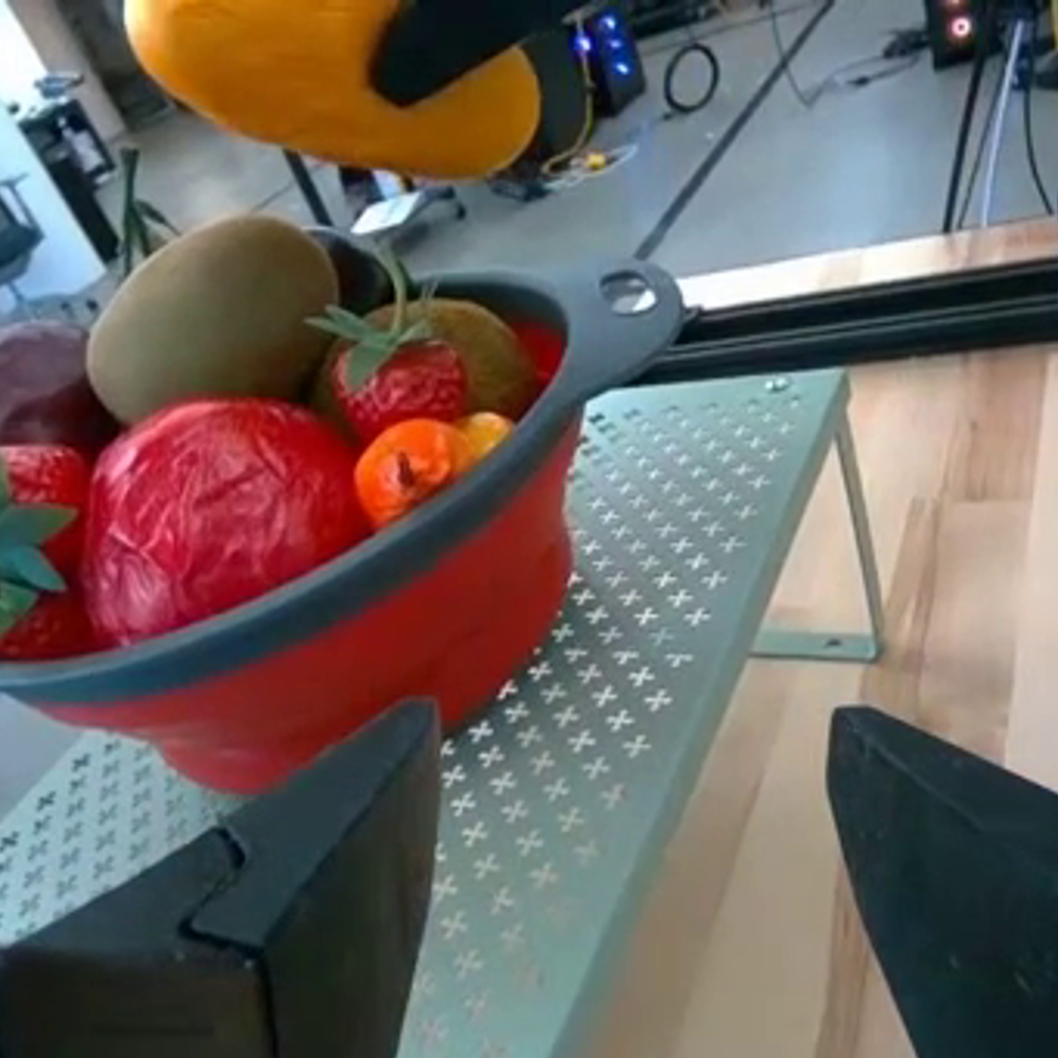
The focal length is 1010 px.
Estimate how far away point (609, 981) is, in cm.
20.9
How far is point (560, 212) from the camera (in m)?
3.882
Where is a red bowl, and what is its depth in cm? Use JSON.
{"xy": [417, 622], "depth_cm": 23.0}
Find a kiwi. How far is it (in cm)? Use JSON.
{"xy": [203, 336], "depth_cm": 25.0}
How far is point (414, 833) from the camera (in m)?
0.091
